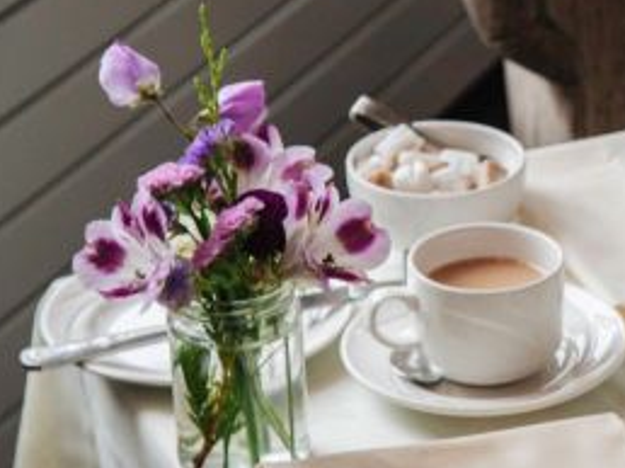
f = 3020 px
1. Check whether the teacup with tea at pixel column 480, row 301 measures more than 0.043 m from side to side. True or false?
true
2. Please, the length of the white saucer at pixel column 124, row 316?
0.17 m
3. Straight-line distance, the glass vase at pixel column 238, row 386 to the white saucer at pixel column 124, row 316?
0.19 m
